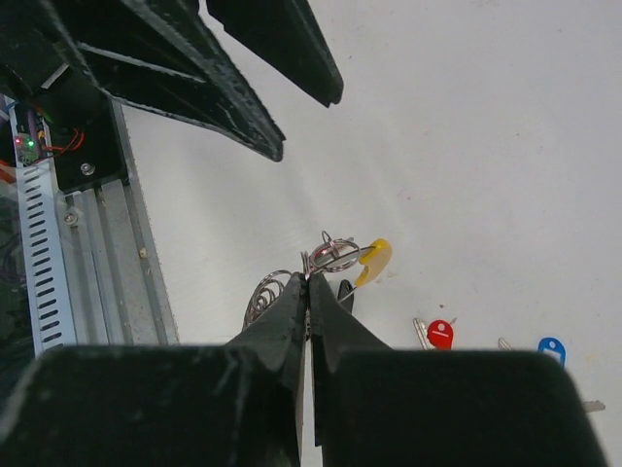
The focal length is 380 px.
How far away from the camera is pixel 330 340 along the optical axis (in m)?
0.08

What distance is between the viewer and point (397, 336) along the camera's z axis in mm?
334

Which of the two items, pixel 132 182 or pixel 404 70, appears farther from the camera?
pixel 404 70

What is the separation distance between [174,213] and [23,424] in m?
0.37

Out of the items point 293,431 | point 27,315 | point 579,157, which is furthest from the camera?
point 579,157

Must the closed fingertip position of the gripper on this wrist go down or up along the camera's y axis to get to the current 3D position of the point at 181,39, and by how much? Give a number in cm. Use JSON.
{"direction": "up", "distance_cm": 7.8}

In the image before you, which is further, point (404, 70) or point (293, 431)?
point (404, 70)

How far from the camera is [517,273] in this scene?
350mm

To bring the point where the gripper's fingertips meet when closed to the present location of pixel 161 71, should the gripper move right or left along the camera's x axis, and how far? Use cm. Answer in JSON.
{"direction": "left", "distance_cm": 5.3}

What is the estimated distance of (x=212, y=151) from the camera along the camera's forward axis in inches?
16.03

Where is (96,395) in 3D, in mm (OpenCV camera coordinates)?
(-18, 13, 32)

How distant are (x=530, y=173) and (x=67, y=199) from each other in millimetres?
483

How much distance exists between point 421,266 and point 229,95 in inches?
10.74

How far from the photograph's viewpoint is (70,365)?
0.110 ft

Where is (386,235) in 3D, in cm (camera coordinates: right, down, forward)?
(7.2, 0.0, 36.8)

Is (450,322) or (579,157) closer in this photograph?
(450,322)

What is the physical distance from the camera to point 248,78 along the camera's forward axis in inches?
17.45

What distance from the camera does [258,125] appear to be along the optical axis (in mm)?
134

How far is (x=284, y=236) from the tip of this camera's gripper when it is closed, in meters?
0.22

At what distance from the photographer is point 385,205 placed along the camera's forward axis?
379mm

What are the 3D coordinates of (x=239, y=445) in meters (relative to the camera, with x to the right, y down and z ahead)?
(-0.006, 0.017, 0.031)

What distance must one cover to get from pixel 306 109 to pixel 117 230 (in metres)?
0.24

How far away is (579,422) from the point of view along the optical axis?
0.101 feet

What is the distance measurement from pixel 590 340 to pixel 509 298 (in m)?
0.07

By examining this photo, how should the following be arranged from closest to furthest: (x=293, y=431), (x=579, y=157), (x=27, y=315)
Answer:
(x=293, y=431), (x=27, y=315), (x=579, y=157)

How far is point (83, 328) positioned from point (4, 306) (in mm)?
87

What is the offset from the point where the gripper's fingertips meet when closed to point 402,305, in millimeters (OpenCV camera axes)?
(84, 45, 194)
